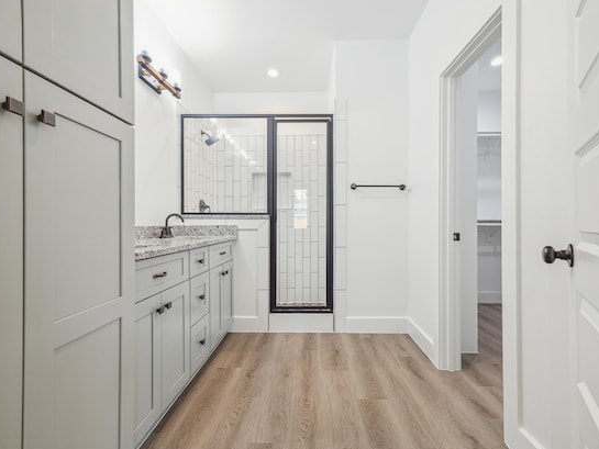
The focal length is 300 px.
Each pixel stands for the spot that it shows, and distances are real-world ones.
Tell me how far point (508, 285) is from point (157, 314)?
156 cm

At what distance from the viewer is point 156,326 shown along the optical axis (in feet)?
4.55

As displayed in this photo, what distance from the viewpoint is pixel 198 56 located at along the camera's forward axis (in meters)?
3.13

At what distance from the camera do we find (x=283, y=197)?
9.78ft

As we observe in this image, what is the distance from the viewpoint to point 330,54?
3.04 meters

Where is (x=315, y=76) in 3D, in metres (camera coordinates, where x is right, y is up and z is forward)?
(0.20, 1.75, 3.58)

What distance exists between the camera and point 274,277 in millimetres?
2831

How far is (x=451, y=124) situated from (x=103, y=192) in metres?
1.99

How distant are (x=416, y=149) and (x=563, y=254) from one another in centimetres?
189

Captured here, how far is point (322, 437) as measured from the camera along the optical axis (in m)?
1.37

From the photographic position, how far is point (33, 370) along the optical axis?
667 millimetres

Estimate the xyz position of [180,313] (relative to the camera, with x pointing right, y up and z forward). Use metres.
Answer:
(-0.64, -0.48, 1.65)

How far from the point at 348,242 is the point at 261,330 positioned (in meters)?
1.14

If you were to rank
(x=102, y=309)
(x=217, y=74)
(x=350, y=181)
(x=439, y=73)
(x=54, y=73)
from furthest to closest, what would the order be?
(x=217, y=74)
(x=350, y=181)
(x=439, y=73)
(x=102, y=309)
(x=54, y=73)

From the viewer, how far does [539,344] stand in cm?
113

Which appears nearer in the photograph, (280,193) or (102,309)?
(102,309)

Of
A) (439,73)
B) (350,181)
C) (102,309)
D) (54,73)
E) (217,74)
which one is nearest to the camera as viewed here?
(54,73)

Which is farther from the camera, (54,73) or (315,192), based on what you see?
(315,192)

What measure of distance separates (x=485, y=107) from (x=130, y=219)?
13.8 feet

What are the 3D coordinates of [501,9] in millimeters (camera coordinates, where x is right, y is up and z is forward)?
(910, 969, 1341)

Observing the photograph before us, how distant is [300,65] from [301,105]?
2.72ft

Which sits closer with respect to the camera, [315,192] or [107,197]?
[107,197]

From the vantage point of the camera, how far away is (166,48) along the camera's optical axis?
264 cm
